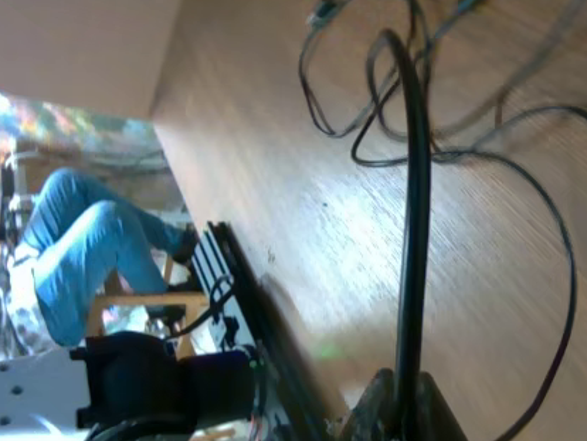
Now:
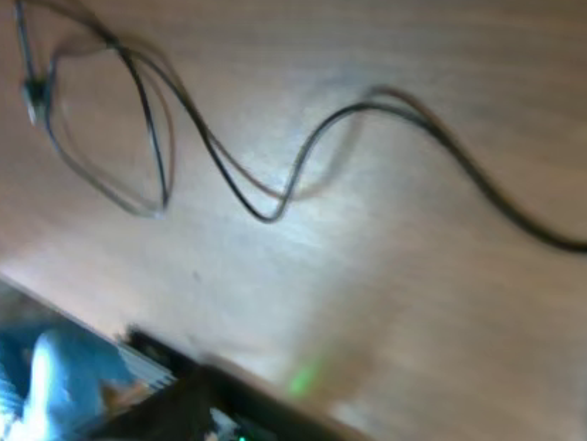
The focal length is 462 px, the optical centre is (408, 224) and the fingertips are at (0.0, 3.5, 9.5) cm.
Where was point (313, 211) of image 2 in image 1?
[466, 183]
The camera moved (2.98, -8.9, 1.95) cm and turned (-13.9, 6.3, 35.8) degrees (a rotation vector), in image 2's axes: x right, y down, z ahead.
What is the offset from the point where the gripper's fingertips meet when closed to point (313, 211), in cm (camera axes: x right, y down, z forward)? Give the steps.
In image 1: (466, 183)
Lens distortion: small
Without the rotation = (466, 183) rotated by (13.9, -6.3, -35.8) degrees = (348, 60)
Disparity in y = 60 - 211 = -151 px
Pixels from centre = 60 - 224 = -164 px
Depth = (focal length * move down - pixels from centre * move ahead) / disparity = (462 * (-8.9) - (-164) * 1.95) / (-151) = (-4111.8 - (-319.8)) / (-151) = -3792 / (-151) = 25.1 cm
Right of the camera = (x - centre x) * depth / focal length = (313 - 408) * 25.1 / 462 = -5.2 cm
Down from the camera = (y - centre y) * depth / focal length = (211 - 224) * 25.1 / 462 = -0.7 cm
From the fingertips = (right, down, depth) - fingertips = (-5.2, -0.7, 25.1) - (0.0, 3.5, 9.5) = (-5.2, -4.2, 15.6) cm
Between the fingers? no
